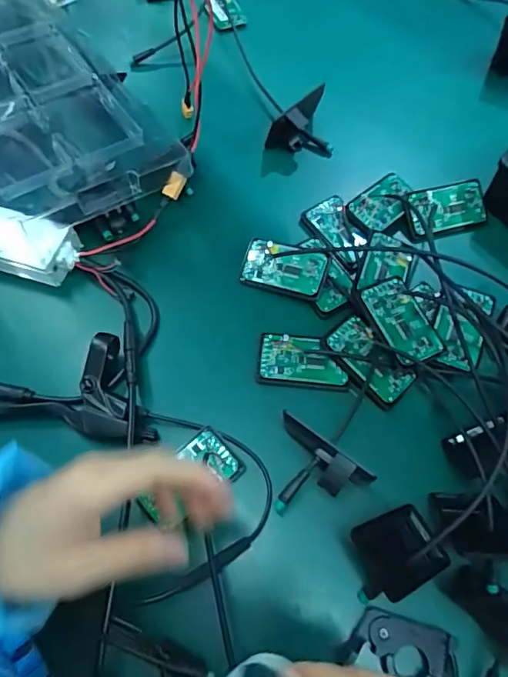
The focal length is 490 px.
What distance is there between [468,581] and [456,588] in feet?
0.034

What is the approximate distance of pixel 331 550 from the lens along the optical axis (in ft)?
1.219

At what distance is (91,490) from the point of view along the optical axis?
0.237 m

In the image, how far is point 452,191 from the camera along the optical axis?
19.35 inches

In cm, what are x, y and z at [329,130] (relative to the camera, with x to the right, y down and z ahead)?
(9.1, -25.2, 59.4)

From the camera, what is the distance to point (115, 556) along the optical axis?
0.799ft

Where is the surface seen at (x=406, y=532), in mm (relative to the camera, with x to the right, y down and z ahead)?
(114, 144, 365)

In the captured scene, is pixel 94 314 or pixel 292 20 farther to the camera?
pixel 292 20

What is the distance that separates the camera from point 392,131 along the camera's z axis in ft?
1.955

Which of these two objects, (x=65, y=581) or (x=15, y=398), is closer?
(x=65, y=581)

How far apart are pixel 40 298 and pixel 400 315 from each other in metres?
0.338

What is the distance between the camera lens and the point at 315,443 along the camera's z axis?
36.4 cm

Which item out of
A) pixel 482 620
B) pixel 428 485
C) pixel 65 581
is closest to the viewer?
pixel 65 581

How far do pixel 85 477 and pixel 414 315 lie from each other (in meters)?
0.296

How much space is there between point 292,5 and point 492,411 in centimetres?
60.1

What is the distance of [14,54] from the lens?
57.2cm

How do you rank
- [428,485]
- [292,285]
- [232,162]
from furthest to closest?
[232,162], [292,285], [428,485]

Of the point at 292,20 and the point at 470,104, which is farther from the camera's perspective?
the point at 292,20

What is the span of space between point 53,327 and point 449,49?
0.577 metres

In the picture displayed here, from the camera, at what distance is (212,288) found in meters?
0.481

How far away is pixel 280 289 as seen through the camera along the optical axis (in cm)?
45.9

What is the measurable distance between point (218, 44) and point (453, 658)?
2.281 ft

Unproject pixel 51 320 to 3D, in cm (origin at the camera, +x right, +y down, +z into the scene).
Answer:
(-20.0, -1.8, 48.5)
